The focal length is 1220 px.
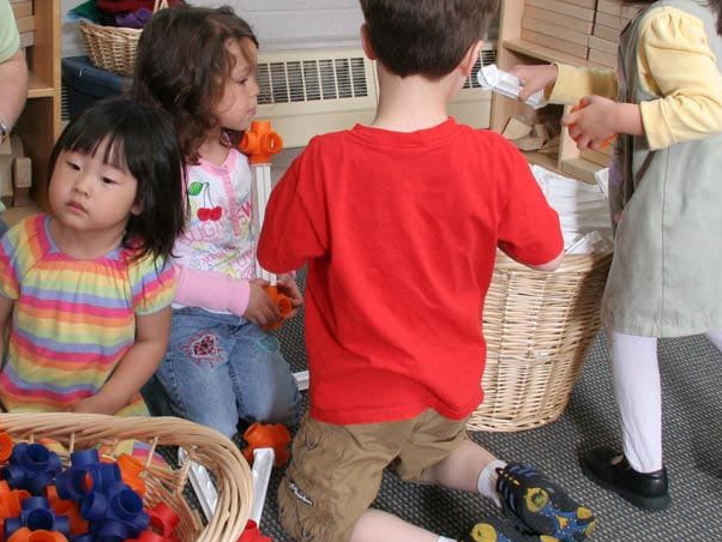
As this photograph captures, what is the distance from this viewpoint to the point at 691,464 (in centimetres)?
234

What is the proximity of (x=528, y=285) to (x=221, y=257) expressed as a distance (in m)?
0.56

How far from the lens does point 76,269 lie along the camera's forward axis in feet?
6.31

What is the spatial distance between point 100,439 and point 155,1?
5.30ft

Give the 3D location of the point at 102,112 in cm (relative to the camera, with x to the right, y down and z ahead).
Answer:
(-40, -25, 186)

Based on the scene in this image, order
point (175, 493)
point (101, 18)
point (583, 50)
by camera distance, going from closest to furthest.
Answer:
point (175, 493), point (101, 18), point (583, 50)

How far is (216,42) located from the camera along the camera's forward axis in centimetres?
211

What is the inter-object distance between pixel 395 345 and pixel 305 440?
9.6 inches

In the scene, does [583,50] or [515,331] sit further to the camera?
[583,50]

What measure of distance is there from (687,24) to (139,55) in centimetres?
93

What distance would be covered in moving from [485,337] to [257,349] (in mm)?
416

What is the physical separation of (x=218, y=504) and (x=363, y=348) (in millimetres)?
392

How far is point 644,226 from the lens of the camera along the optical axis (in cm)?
208

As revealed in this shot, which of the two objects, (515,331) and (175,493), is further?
(515,331)

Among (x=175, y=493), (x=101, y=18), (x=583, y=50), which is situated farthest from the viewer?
(x=583, y=50)

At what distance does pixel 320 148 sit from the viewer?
1.75 m

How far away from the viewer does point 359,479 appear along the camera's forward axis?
1.87 metres

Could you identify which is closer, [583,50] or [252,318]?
[252,318]

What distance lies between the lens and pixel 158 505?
1692 millimetres

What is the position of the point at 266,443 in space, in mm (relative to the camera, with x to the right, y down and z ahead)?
(-169, 309, 2186)

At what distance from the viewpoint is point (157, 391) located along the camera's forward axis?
7.31 feet

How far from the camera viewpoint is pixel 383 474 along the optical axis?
215cm

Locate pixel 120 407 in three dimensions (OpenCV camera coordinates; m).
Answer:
(-0.40, 0.23, 2.00)
